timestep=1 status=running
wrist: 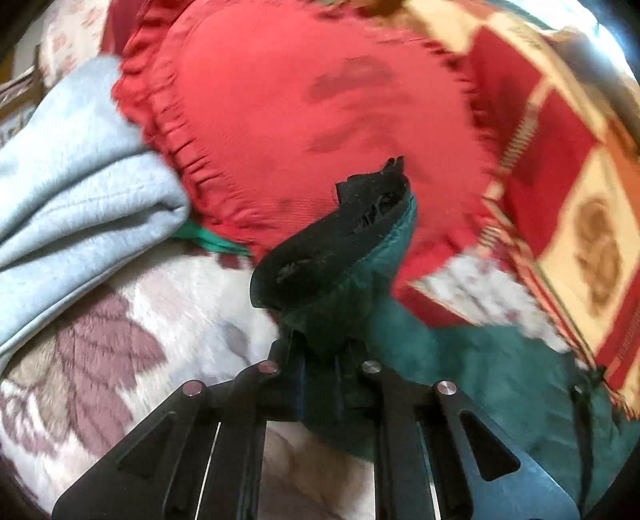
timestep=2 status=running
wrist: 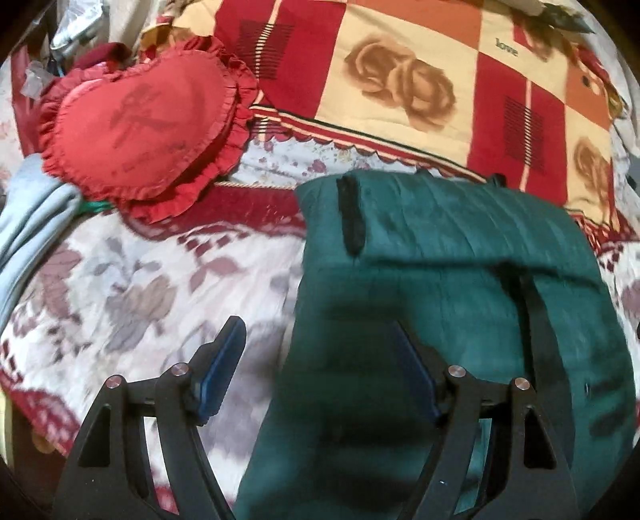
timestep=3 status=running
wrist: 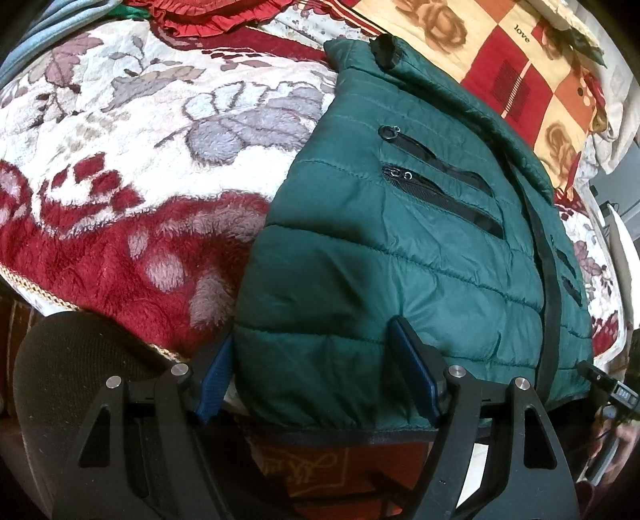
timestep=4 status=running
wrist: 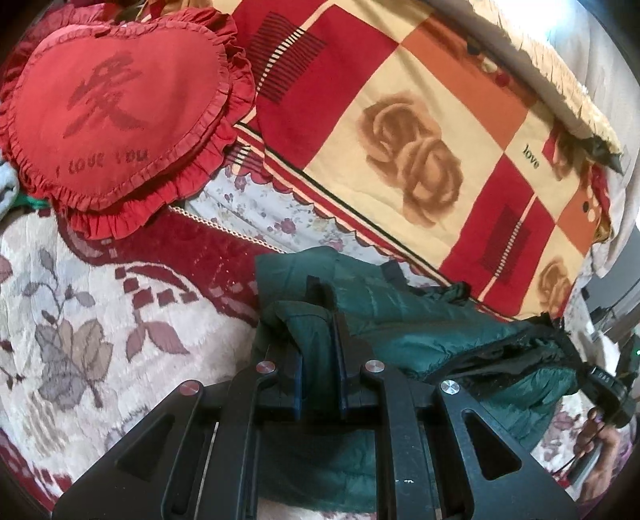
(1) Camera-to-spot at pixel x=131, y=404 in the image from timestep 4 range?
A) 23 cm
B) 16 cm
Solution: B
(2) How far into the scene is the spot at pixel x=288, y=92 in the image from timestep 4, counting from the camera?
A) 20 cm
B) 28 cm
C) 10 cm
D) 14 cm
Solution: B
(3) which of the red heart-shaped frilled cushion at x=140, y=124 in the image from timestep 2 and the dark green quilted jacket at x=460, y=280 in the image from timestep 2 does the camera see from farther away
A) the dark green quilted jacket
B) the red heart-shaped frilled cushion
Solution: B
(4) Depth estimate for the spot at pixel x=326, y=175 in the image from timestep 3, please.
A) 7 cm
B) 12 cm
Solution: B
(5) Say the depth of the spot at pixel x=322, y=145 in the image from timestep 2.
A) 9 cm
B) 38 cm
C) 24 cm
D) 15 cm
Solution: B
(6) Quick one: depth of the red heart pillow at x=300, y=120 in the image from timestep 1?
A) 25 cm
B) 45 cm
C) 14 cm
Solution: C
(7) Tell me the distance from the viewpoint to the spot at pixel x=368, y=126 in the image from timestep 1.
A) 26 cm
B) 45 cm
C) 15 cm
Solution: C
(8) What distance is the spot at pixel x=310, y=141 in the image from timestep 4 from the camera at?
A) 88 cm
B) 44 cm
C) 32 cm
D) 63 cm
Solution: C
